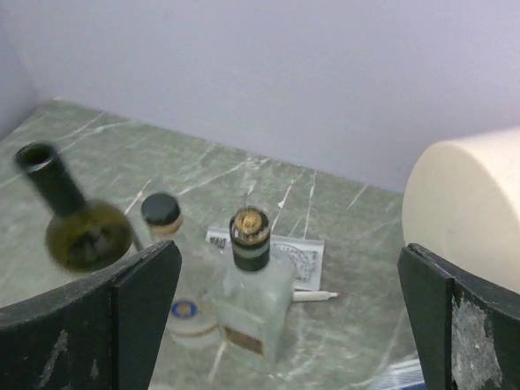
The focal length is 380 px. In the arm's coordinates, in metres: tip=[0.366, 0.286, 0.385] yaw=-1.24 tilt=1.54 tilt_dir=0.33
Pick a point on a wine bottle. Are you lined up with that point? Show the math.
Wine bottle: at (89, 235)
Going straight down, the gripper lands: below the picture
Offset right in the picture ≈ -0.168 m
Offset up in the picture ≈ 0.105 m
Picture right, in the arm's axes = (cos(yaw), sin(yaw)) = (cos(-1.24), sin(-1.24)) = (0.325, -0.946)
Picture up, in the arm's axes = (-sin(yaw), cos(yaw)) = (0.946, 0.325)
Move = offset right × picture right + offset up × picture up = -0.168 × (0.325, -0.946) + 0.105 × (0.946, 0.325) = (0.045, 0.193) m
New position = tip + move = (0.366, 0.286) + (0.045, 0.193) = (0.411, 0.479) m
Distance to move = √(0.045² + 0.193²) = 0.198 m
Lined up (within 0.02 m)? 0.198 ≥ 0.02, so no
